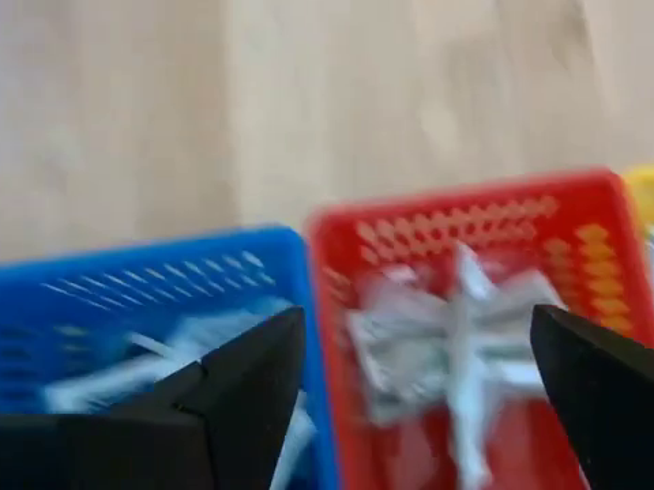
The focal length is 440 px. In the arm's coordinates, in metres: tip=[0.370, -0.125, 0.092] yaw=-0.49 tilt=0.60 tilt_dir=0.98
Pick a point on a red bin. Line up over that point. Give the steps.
Red bin: pixel (481, 225)
Where the gripper would land: (389, 334)
Offset right in the picture ≈ 0.036 m
Offset up in the picture ≈ 0.042 m
Picture right, in the arm's axes = (cos(yaw), sin(yaw)) = (cos(-0.49), sin(-0.49)) = (0.882, -0.471)
Picture up, in the arm's axes = (-sin(yaw), cos(yaw)) = (0.471, 0.882)
Move = offset right × picture right + offset up × picture up = 0.036 × (0.882, -0.471) + 0.042 × (0.471, 0.882) = (0.052, 0.020) m
New position = tip + move = (0.370, -0.125) + (0.052, 0.020) = (0.422, -0.105) m
Length of the move = √(0.052² + 0.020²) = 0.056 m
Lined up to begin with (within 0.02 m)? 0.056 ≥ 0.02, so no
